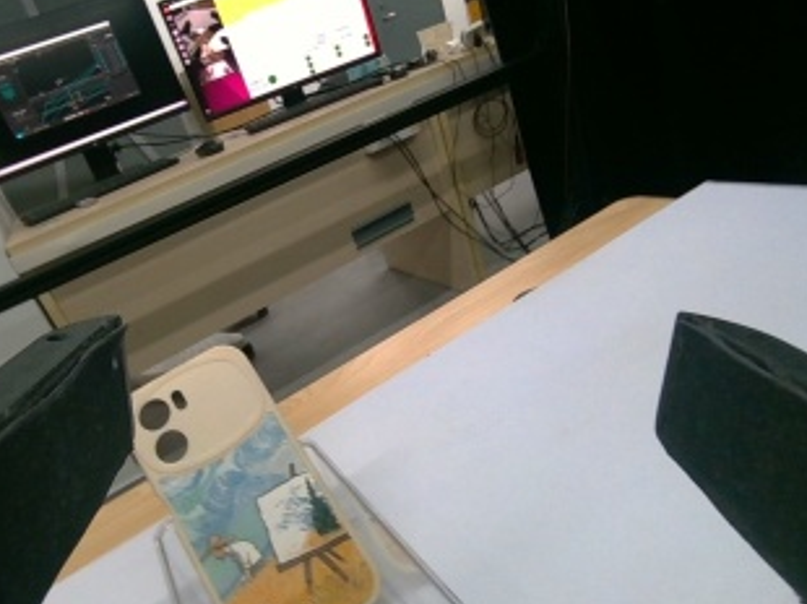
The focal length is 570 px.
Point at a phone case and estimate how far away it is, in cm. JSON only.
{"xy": [279, 558], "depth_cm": 29.4}
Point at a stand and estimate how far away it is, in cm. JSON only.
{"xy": [412, 589], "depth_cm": 30.7}
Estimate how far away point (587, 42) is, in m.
1.387
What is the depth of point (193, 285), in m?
1.482
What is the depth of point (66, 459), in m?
0.072
